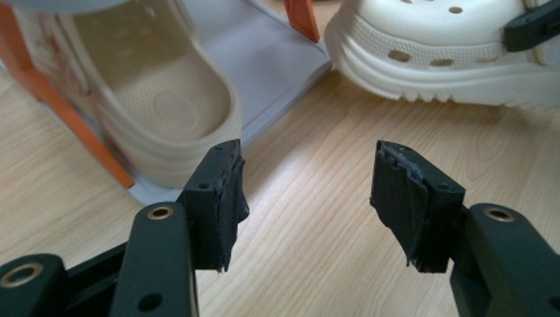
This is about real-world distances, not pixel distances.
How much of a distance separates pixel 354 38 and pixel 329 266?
177 millimetres

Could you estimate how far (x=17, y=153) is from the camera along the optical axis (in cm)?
21.4

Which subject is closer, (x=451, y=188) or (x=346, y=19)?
(x=451, y=188)

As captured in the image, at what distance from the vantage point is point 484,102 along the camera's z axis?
264mm

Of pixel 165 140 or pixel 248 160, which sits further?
pixel 248 160

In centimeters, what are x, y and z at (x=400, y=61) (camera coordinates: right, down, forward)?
(9.8, -7.9, 23.2)

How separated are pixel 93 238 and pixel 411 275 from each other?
9.10 inches

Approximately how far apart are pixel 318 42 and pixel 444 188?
274mm

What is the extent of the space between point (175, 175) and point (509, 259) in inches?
6.90

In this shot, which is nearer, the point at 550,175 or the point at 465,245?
the point at 465,245

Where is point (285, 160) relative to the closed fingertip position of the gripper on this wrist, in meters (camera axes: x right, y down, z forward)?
(-0.005, 0.000, 0.137)

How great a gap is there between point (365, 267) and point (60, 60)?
0.804 feet

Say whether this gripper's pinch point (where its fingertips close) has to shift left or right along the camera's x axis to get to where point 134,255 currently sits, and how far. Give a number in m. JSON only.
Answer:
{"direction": "left", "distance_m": 0.039}

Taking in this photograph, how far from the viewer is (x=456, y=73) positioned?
0.782 feet

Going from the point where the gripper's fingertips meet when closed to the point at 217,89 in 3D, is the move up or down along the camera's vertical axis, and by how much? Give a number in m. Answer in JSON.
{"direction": "up", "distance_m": 0.052}

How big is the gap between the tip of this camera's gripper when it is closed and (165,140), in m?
0.098

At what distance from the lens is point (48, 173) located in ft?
0.689

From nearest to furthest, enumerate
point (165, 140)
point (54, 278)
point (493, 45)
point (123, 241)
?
point (54, 278) < point (165, 140) < point (123, 241) < point (493, 45)

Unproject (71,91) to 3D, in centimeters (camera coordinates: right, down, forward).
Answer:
(-13.0, -4.2, 17.7)

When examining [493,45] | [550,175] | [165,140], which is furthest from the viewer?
[550,175]

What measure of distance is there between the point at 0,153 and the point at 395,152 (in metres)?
0.272

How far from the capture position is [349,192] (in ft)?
0.797

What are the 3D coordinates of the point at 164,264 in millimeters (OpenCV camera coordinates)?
(-22, 21, 55)

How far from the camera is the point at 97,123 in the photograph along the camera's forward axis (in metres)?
0.186

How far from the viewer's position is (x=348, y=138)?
0.889ft

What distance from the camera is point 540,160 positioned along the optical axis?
0.980 feet

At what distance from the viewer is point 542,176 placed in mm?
288
